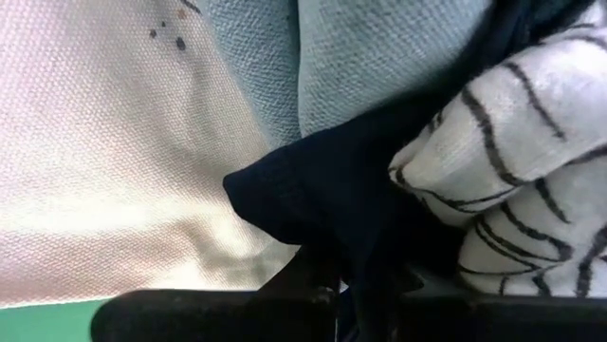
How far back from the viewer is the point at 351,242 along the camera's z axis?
0.082 metres

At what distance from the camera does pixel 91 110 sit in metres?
0.084

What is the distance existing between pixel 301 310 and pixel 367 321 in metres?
0.048

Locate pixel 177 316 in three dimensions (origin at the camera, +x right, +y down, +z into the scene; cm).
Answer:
(-1.5, 1.7, 3.5)

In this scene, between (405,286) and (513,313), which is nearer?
(513,313)

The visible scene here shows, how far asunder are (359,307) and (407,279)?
0.025 metres

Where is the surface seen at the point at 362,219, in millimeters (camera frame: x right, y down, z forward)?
(14, 12, 78)

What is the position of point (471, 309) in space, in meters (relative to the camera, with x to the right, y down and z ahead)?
(0.018, 0.015, 0.034)

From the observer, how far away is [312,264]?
0.068 m

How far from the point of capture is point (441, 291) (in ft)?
0.182

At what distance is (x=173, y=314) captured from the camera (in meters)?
0.035

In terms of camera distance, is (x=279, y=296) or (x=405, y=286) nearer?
(x=279, y=296)

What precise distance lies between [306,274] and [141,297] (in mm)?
35

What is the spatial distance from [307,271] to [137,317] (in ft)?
0.117

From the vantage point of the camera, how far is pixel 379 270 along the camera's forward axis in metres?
0.069

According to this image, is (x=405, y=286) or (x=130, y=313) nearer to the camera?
(x=130, y=313)

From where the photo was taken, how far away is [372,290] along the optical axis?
70 millimetres

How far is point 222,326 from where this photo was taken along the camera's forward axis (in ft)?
0.117

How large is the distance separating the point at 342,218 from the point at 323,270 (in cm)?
1.6

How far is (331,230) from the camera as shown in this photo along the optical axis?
8.2 centimetres
